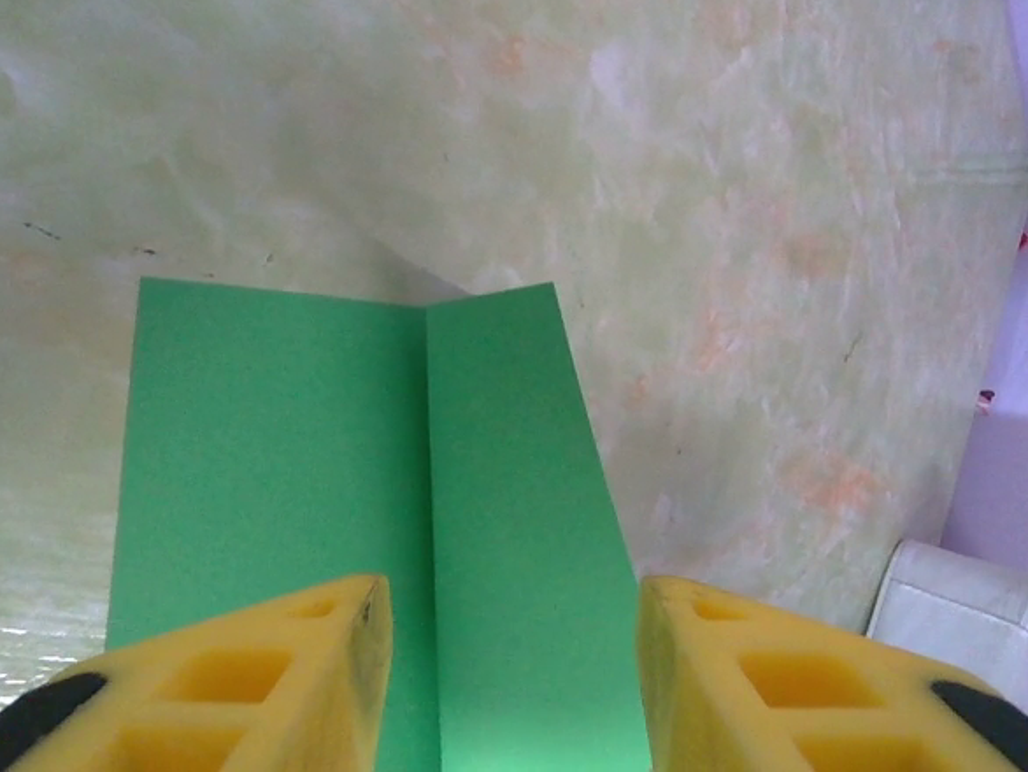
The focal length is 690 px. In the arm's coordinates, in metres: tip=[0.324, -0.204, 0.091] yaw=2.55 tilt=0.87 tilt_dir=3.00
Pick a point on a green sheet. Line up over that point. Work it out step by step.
Green sheet: pixel (297, 457)
Going straight down, the gripper lands at: (262, 448)
Offset right in the picture ≈ 0.008 m
Offset up in the picture ≈ -0.003 m
Picture right, in the arm's axes = (cos(yaw), sin(yaw)) = (cos(2.55), sin(2.55)) = (-0.830, 0.558)
Picture up, in the arm's axes = (-sin(yaw), cos(yaw)) = (-0.558, -0.830)
Move = offset right × picture right + offset up × picture up = 0.008 × (-0.830, 0.558) + (-0.003) × (-0.558, -0.830) = (-0.005, 0.007) m
Target = tip + move = (0.324, -0.204) + (-0.005, 0.007) = (0.319, -0.197) m
Length of the move = √((-0.005)² + 0.007²) = 0.009 m
Lined up already (within 0.02 m)? 0.009 < 0.02, so yes
